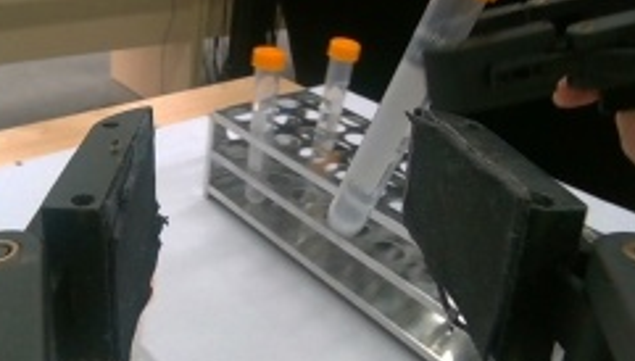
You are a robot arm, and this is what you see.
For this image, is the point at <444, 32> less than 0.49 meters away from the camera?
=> yes
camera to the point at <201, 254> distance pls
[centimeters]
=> 37.9 centimeters
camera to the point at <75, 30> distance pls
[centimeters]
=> 156.4 centimeters
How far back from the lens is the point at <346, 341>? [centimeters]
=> 33.7 centimeters
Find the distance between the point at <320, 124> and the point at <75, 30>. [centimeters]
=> 140.9 centimeters
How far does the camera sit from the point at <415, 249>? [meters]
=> 0.347 meters
